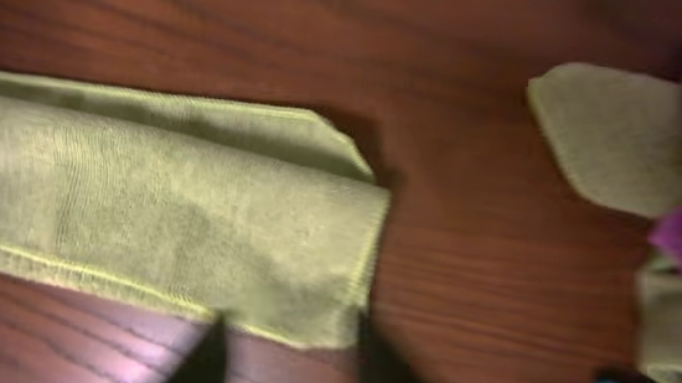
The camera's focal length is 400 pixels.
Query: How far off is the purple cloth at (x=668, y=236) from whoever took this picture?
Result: 16.3 centimeters
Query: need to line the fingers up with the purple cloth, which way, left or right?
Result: right
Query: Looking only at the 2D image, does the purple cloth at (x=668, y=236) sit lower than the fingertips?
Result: no
